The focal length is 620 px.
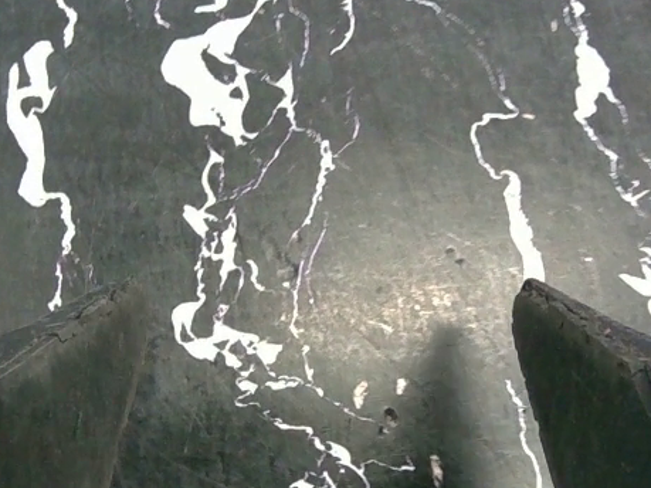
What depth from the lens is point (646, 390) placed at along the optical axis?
0.284 ft

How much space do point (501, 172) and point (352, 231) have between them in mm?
51

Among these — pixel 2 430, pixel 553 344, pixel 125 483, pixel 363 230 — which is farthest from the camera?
pixel 363 230

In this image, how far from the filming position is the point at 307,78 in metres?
0.191

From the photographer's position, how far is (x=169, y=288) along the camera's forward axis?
172mm

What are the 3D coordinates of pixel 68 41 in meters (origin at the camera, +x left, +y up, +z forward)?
(0.079, 0.062, 0.187)

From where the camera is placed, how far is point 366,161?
18.6cm

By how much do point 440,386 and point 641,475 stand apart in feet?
0.278

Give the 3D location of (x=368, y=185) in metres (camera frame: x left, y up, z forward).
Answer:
(-0.013, 0.018, 0.184)

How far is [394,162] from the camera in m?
0.187

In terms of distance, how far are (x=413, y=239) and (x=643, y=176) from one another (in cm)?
7.9

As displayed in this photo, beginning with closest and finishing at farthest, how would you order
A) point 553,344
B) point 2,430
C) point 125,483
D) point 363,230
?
point 2,430
point 553,344
point 125,483
point 363,230

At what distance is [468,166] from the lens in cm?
18.8

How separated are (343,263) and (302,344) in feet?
0.085

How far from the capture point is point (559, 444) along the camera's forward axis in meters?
0.121

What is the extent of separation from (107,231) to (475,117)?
117mm

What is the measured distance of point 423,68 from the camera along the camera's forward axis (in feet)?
0.640

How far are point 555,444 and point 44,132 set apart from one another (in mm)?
158

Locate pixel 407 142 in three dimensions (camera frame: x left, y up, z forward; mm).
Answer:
(-26, 32, 189)

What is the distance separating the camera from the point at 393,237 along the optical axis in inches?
7.13

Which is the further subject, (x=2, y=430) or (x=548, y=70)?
(x=548, y=70)

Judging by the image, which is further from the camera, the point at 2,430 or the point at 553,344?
the point at 553,344

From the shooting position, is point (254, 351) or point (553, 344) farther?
point (254, 351)
